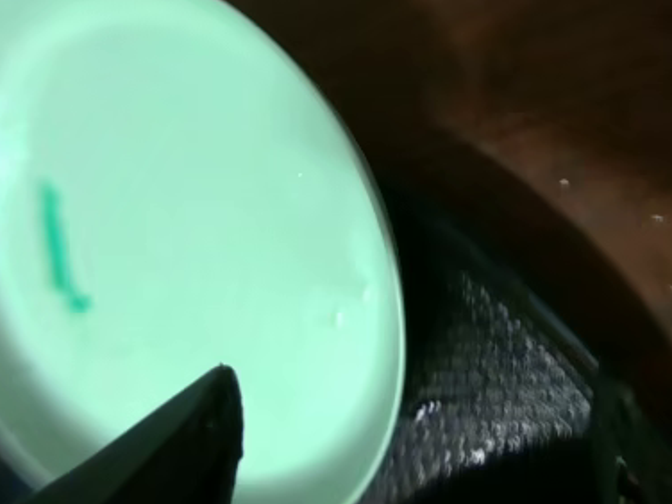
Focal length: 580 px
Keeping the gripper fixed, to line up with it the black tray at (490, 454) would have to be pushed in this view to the left.
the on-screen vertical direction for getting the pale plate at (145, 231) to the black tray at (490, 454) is down
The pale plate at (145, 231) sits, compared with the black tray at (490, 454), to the left in the photo.
